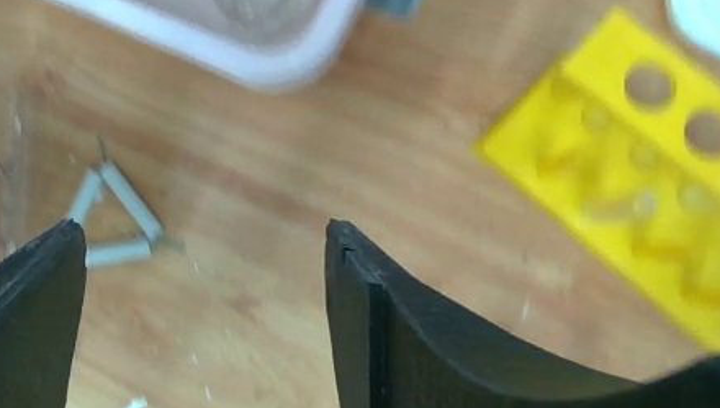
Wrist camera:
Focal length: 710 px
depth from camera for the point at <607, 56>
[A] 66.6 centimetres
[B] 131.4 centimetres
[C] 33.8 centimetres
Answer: [C] 33.8 centimetres
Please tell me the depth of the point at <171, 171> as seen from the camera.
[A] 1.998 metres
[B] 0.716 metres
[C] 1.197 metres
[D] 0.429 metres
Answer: [D] 0.429 metres
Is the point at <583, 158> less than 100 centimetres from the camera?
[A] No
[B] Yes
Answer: [B] Yes
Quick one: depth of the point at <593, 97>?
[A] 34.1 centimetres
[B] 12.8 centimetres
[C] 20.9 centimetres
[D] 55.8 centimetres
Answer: [A] 34.1 centimetres
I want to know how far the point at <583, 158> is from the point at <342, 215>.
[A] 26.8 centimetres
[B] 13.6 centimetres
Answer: [B] 13.6 centimetres
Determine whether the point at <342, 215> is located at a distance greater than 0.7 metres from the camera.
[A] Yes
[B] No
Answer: [B] No
